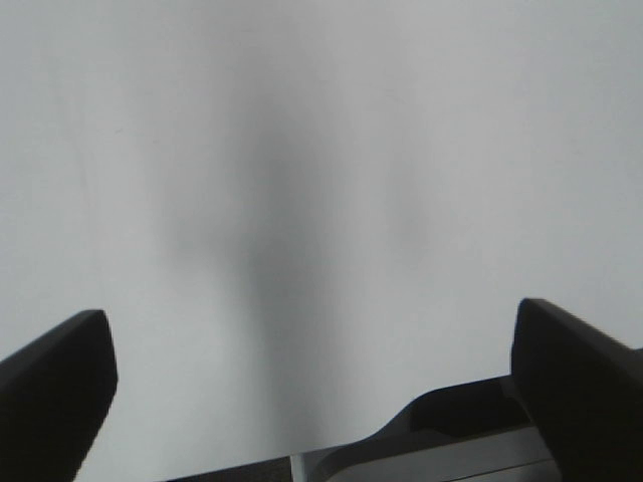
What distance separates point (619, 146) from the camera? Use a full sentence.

Point (619, 146) has a depth from the camera of 355 millimetres.

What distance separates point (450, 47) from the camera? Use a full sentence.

Point (450, 47) has a depth from the camera of 333 millimetres.

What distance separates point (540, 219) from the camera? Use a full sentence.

Point (540, 219) has a depth from the camera of 347 millimetres.

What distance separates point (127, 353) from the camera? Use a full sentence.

Point (127, 353) has a depth from the camera of 310 millimetres.

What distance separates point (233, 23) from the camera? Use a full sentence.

Point (233, 23) has a depth from the camera of 310 millimetres.

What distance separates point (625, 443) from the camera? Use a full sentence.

Point (625, 443) has a depth from the camera of 83 millimetres.

